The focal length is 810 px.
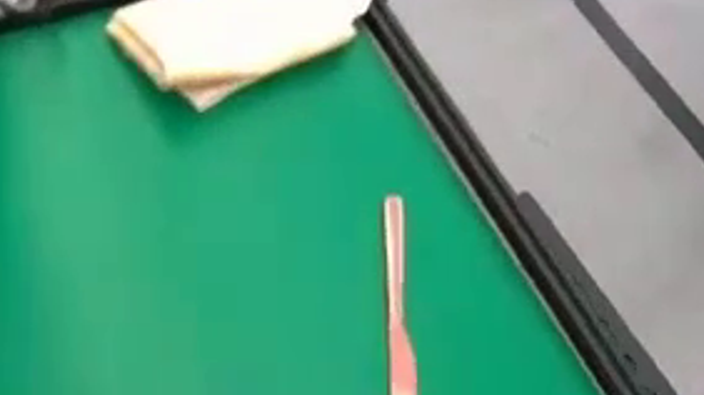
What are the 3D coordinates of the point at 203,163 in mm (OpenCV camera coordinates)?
(-122, -26, 657)

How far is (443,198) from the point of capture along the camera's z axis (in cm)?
67.7

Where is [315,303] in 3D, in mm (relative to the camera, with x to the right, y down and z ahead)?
(-28, 80, 598)

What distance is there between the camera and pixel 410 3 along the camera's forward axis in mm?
2133

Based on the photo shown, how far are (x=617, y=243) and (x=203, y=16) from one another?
1306 mm

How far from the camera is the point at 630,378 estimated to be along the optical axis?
0.587 m

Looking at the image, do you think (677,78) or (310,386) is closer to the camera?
(310,386)

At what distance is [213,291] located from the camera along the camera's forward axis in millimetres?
589

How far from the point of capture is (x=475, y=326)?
2.001ft

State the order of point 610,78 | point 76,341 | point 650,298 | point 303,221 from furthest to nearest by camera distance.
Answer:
point 610,78, point 650,298, point 303,221, point 76,341

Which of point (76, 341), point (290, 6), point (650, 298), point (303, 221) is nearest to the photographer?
point (76, 341)

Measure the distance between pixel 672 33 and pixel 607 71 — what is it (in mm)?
258

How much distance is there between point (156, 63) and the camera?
26.27 inches

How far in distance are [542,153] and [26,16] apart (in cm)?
139.6

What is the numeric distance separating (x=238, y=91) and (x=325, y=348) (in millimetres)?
252

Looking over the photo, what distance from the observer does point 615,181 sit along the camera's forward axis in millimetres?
1893

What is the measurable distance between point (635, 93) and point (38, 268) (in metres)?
1.771

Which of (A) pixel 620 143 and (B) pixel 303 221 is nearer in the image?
(B) pixel 303 221

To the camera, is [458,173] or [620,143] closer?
[458,173]

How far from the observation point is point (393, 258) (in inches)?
24.86

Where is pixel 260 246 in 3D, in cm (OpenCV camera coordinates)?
(-7.1, 3.8, 62.0)

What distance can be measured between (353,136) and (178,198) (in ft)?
0.528

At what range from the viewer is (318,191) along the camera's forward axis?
66.0 centimetres
